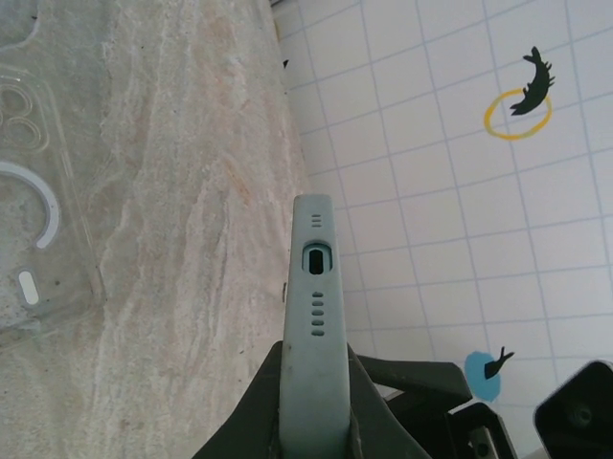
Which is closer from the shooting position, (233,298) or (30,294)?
(30,294)

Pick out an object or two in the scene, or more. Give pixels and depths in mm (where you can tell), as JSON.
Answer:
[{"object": "marble table", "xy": [192, 191], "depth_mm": 343}, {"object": "pale blue-green phone case", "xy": [314, 287], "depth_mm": 89}, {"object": "clear case", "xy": [38, 239]}]

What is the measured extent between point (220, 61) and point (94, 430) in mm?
368

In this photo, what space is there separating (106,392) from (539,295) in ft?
1.795

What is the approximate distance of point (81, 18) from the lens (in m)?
0.272

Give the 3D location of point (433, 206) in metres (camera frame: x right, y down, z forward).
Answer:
(0.195, -0.038, 0.570)

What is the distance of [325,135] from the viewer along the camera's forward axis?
622 mm

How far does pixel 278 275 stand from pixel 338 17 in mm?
417

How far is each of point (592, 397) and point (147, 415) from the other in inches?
10.34

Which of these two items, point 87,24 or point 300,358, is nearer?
point 300,358

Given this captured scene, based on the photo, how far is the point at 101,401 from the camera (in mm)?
238

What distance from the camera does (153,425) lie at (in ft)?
0.882

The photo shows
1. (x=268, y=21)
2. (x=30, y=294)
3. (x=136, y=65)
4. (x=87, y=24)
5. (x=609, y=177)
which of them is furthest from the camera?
(x=268, y=21)

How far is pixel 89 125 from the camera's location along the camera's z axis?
0.862 ft

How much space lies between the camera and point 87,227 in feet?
0.819

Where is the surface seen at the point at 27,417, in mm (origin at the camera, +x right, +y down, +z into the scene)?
(-151, 101, 202)

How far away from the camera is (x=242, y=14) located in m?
0.479

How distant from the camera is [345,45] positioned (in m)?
0.584
